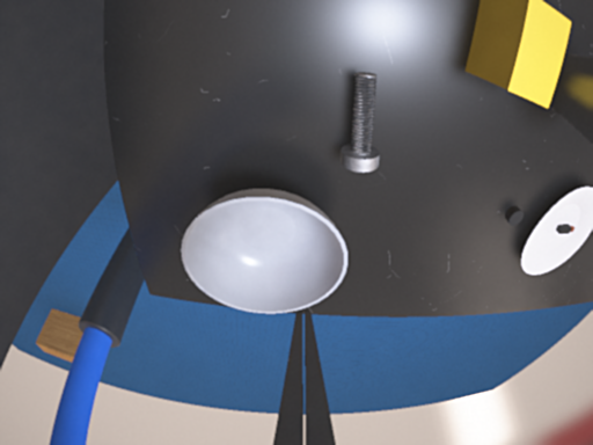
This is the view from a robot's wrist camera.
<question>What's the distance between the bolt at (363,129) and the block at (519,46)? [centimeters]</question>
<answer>12.9 centimeters</answer>
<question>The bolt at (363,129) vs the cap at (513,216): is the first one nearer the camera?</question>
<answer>yes</answer>
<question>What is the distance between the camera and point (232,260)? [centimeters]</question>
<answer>29.2 centimeters</answer>
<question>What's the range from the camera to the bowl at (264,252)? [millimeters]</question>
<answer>298 millimeters</answer>
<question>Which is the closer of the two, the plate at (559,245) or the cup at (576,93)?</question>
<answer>the cup</answer>
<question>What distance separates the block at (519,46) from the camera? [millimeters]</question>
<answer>119 millimeters</answer>
